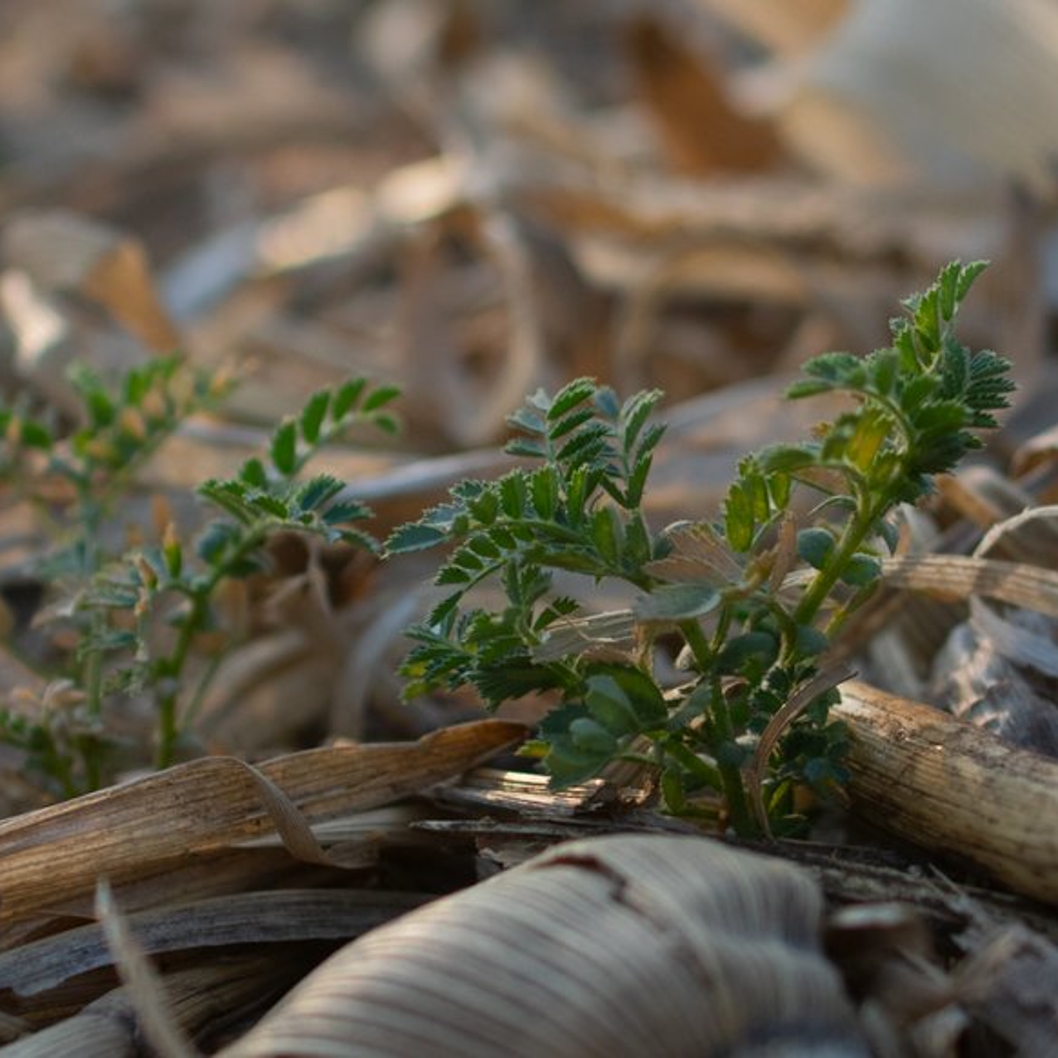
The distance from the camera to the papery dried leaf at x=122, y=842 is 426 mm.
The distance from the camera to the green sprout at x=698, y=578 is 410 mm.
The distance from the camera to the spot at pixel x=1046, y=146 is 677 mm.
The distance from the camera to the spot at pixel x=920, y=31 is 696 mm.
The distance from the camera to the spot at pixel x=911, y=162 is 712 mm.
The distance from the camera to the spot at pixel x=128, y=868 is 427 mm.
